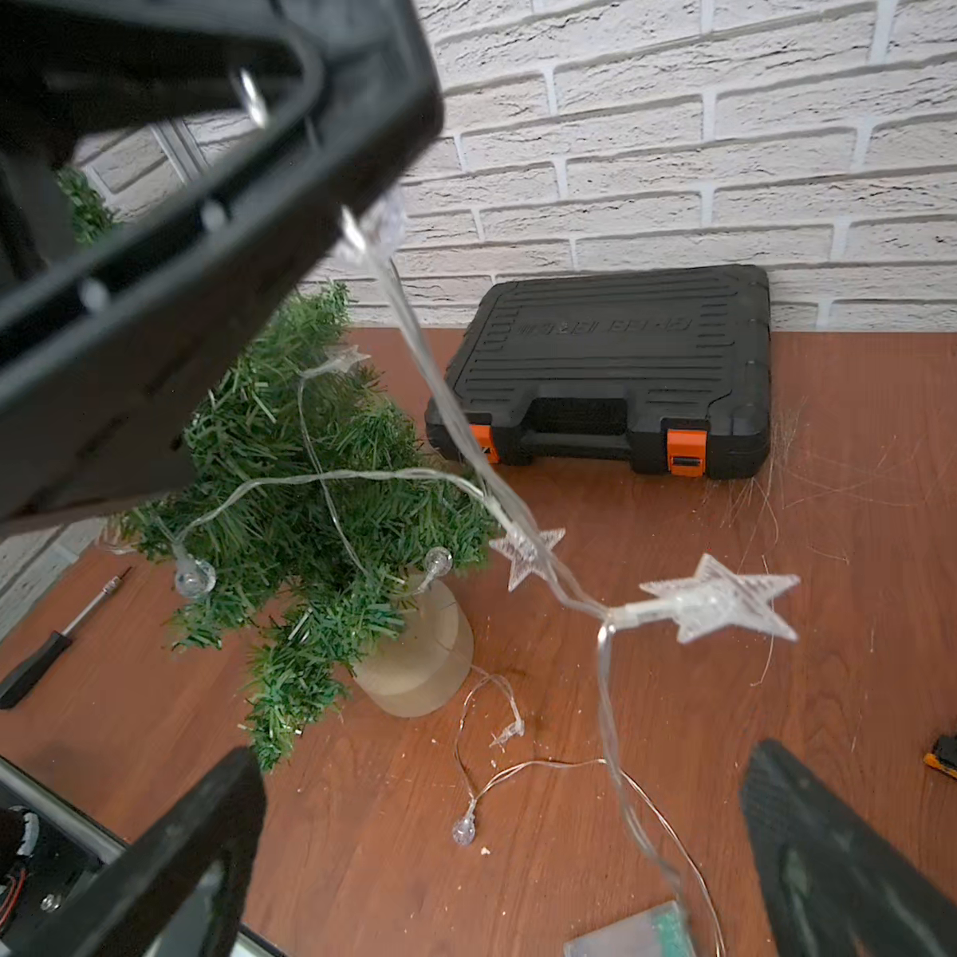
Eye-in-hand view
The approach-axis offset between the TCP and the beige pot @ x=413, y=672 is 10.4 in.
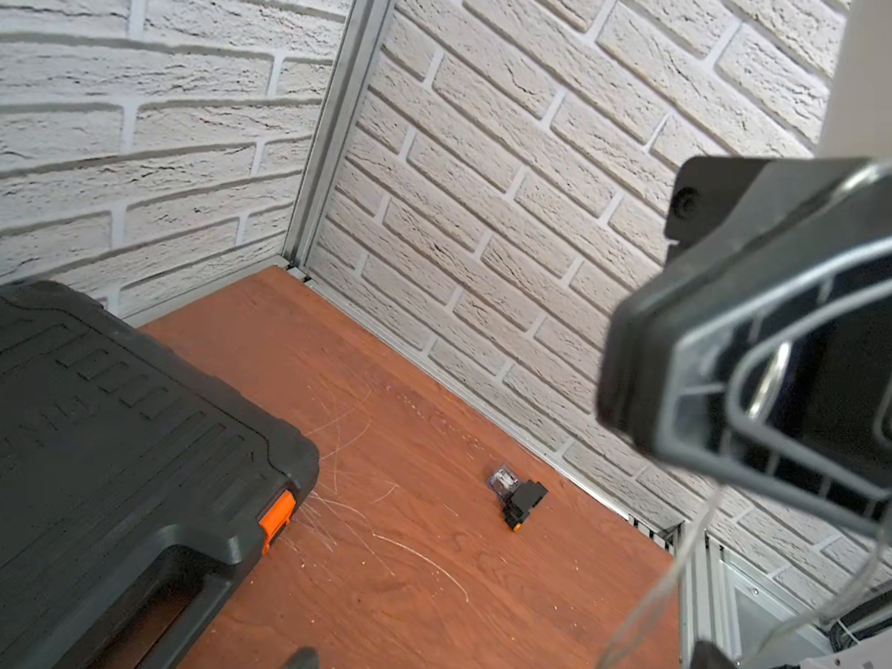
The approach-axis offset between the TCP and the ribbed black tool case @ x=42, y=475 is 7.6 in.
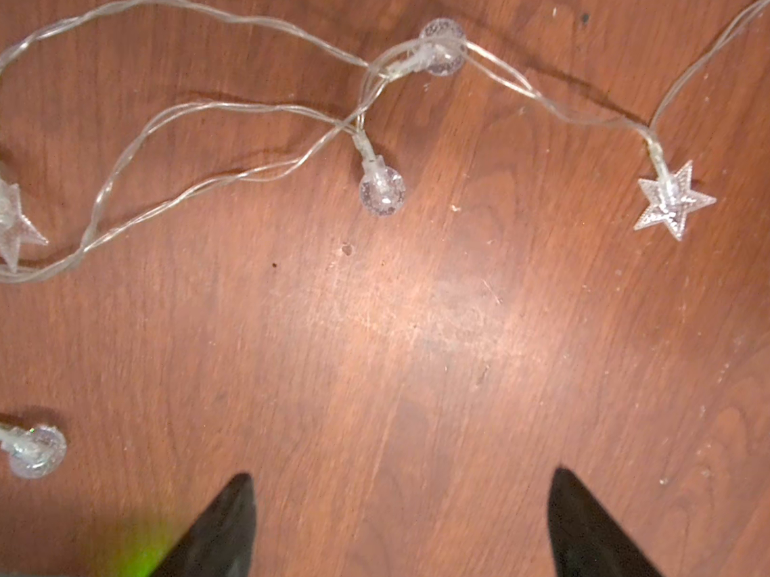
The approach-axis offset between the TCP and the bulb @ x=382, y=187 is 3.4 in.
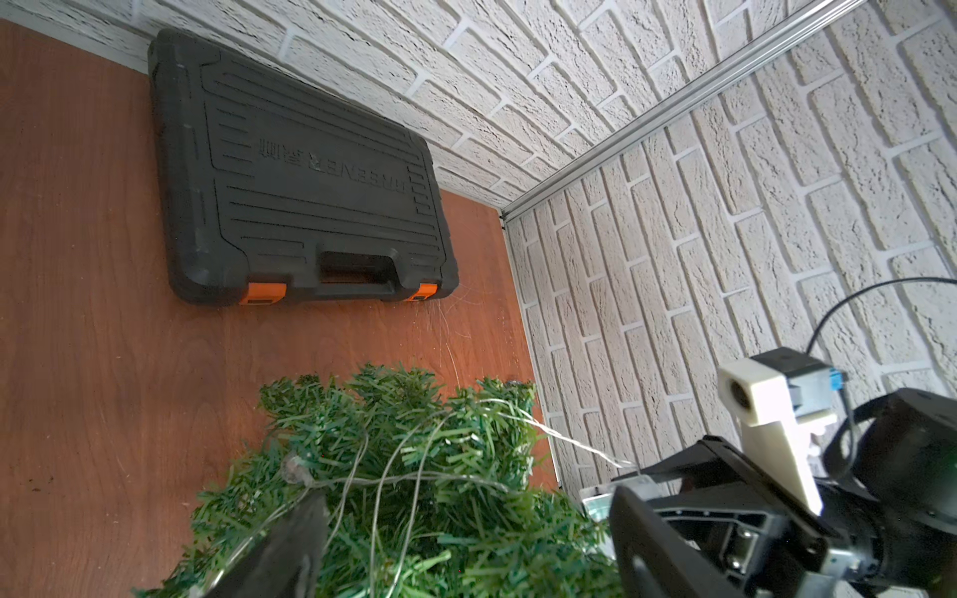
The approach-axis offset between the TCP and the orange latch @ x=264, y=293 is 10.3 in.
